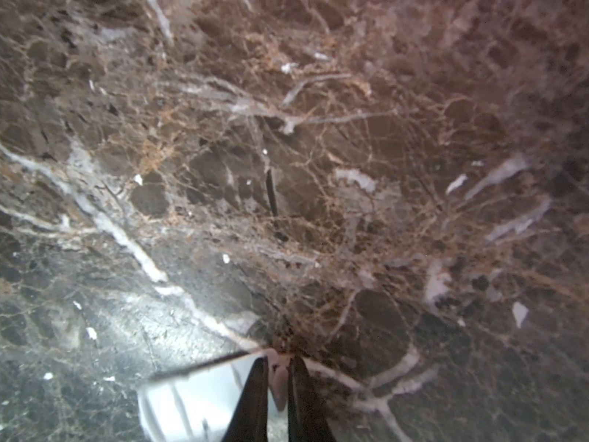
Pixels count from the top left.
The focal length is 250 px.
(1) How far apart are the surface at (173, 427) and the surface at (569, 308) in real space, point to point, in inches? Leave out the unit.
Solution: 6.3
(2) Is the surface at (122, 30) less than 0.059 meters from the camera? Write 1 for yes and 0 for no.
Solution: 0
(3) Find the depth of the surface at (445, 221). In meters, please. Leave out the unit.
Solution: 0.096
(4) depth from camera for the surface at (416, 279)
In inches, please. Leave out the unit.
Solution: 3.8
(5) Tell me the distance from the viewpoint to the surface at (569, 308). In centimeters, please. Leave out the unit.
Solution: 9.6
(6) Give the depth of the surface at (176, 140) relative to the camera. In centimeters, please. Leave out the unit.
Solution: 9.6
